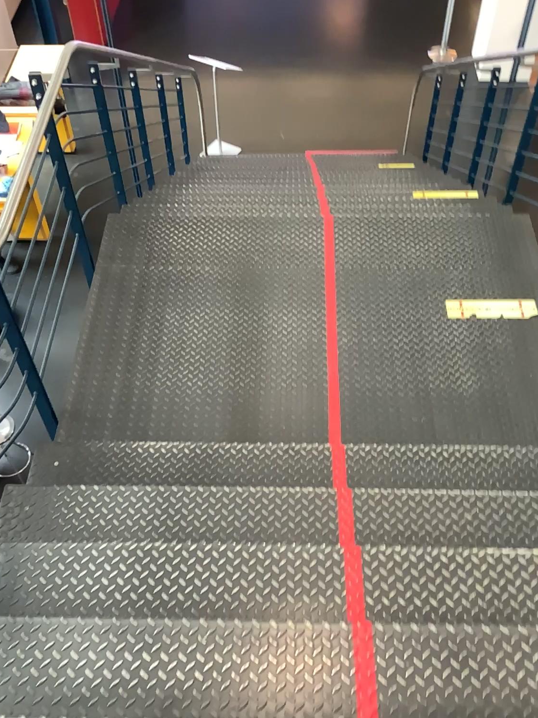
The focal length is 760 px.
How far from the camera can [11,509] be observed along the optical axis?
2484 mm

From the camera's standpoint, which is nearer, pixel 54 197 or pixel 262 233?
pixel 54 197

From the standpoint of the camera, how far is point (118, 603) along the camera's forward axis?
2023 mm

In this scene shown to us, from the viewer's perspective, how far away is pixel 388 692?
1.76 meters

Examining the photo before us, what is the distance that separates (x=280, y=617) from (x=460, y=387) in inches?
62.6

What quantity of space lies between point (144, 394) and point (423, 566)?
1470mm

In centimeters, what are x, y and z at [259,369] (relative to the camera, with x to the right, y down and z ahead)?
(-4, 5, 330)

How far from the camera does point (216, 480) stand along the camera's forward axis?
2649mm

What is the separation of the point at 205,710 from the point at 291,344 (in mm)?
1910

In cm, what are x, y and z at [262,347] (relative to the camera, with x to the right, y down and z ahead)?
(-3, -5, 338)

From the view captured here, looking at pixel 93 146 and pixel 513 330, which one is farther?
pixel 93 146

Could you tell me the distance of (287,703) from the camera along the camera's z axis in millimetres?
1715

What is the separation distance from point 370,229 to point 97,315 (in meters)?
1.48

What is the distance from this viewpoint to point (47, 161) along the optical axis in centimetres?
322

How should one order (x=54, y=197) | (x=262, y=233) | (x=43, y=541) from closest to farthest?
(x=43, y=541)
(x=54, y=197)
(x=262, y=233)

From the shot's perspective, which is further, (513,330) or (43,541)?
(513,330)

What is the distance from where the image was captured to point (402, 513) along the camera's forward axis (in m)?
2.47

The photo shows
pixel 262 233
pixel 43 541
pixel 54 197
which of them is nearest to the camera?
pixel 43 541

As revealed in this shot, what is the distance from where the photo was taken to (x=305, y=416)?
3098 millimetres

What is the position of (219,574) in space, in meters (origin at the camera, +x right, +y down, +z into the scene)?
(-0.14, 0.61, 2.14)

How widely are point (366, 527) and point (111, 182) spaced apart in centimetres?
285

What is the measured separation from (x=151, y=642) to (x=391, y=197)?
3358mm

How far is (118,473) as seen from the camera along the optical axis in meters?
2.70
